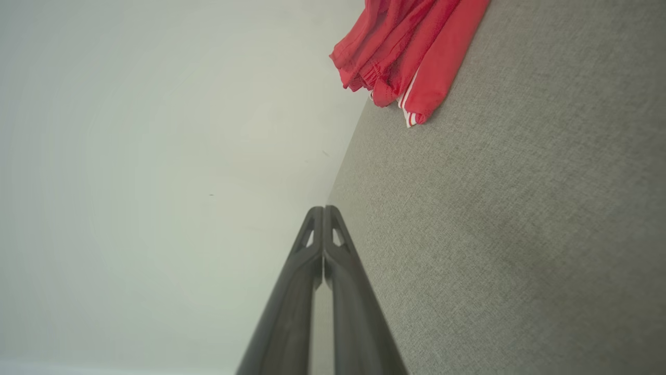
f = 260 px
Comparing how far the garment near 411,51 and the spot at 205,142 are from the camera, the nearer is the garment near 411,51.
